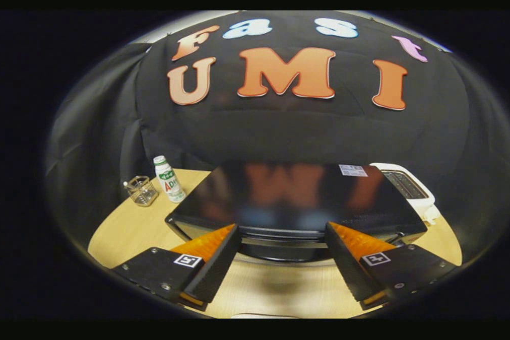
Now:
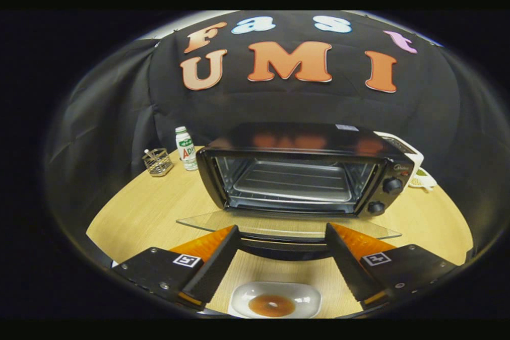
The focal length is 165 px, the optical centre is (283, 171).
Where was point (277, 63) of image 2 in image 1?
[271, 74]
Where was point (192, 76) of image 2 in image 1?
[178, 88]
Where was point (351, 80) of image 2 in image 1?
[356, 96]
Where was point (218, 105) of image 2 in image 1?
[207, 122]
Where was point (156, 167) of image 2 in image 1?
[140, 197]
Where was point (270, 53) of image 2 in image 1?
[264, 62]
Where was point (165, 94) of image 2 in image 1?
[152, 107]
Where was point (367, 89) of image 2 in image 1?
[373, 106]
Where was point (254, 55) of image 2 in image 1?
[245, 64]
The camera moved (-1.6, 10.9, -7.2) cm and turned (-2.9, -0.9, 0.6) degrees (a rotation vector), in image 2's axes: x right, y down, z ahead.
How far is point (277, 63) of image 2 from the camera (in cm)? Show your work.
Same point in image 1: (271, 74)
Lens distortion: too large to triangulate
Depth by eye ≈ 62.5 cm
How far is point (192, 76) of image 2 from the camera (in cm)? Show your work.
Same point in image 1: (178, 88)
Lens distortion: too large to triangulate
Depth by eye ≈ 69.5 cm
